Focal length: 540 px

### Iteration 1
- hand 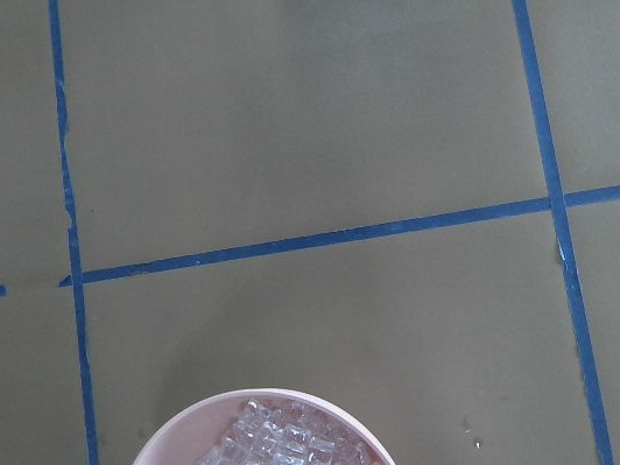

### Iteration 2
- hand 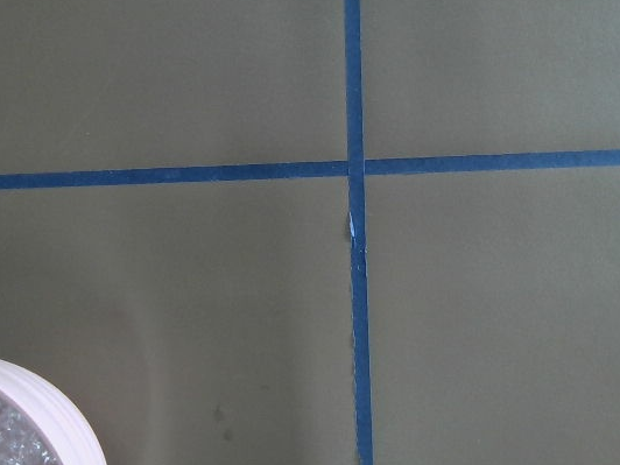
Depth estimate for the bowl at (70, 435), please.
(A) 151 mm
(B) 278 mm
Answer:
(B)
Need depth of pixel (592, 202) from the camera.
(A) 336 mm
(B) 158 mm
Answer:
(A)
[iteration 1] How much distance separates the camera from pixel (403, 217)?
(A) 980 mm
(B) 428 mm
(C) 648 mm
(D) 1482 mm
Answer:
(B)
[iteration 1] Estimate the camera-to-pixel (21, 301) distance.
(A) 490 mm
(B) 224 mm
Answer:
(A)
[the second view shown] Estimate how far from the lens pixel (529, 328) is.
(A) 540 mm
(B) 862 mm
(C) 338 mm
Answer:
(C)
